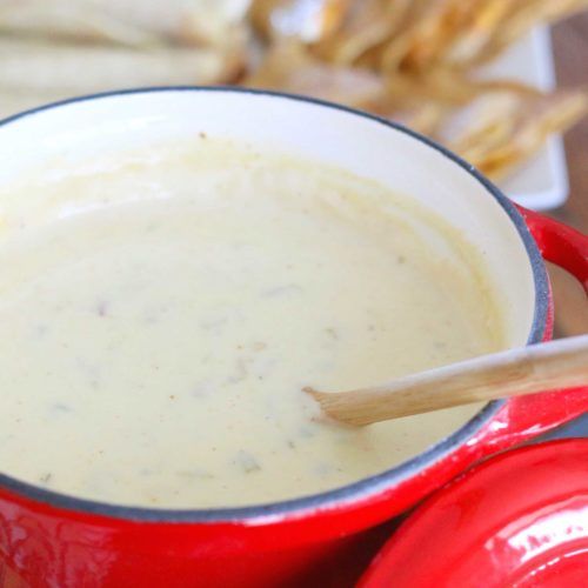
1. Is the white ceramic tray less than 110 cm out from the lens? Write 1 for yes and 0 for no.
1
2. Order pixel (8, 462) and pixel (66, 4) by distance to the camera: which is closest? Tell me briefly.
Pixel (8, 462) is nearer the lens.
3. Quick one: depth of pixel (295, 454) in cm? Tell me briefly.
About 50.3 cm.
4. At what distance from the camera does pixel (8, 447) appear in cm? Tell me briefly.
Pixel (8, 447) sits about 51.2 cm away.
